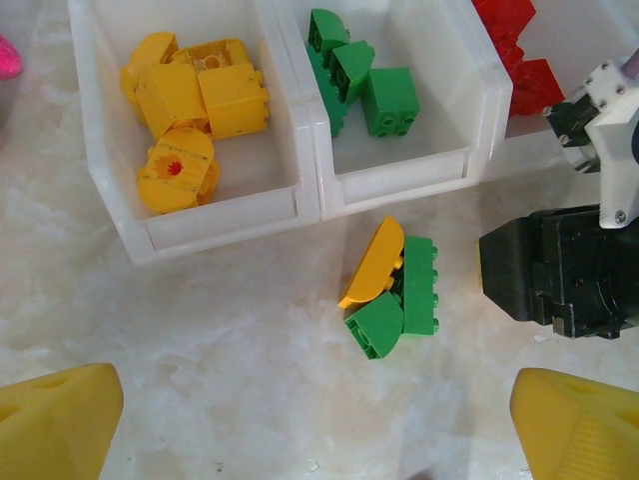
the smaller green brick @ <389, 94> width, estimated (millimetres): 41
the smaller green brick @ <389, 94> distance to camera (millimetres): 286
